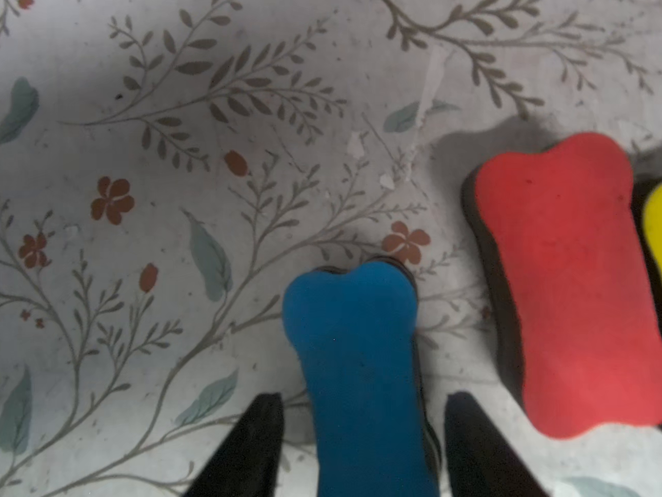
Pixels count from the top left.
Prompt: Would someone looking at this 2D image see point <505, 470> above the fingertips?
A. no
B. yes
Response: A. no

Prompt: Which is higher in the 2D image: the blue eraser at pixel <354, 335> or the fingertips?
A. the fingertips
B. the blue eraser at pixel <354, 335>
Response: B. the blue eraser at pixel <354, 335>

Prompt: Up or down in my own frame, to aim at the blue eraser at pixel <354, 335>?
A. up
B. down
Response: A. up

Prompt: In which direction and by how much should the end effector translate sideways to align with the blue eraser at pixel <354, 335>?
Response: 0.1 centimeters to the left

